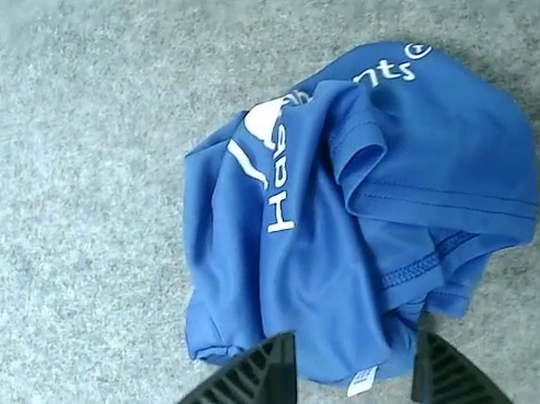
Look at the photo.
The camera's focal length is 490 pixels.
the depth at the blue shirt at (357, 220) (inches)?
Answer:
Maybe 9.1 in.
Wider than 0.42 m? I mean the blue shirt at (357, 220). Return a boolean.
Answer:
False
